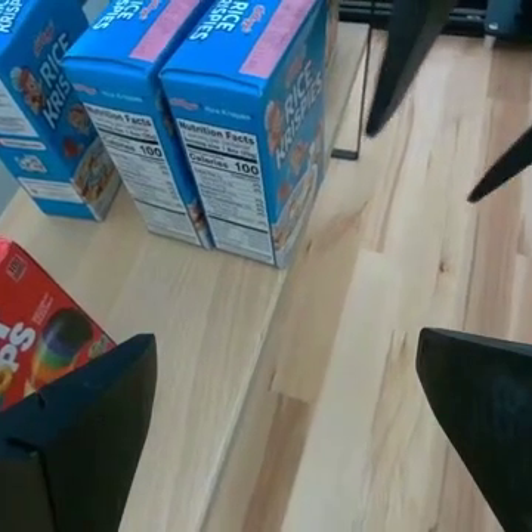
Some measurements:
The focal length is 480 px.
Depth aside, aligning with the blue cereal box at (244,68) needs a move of 0.9 centimeters to the left and 6.5 centimeters up.
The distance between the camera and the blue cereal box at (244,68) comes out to 17.7 centimeters.
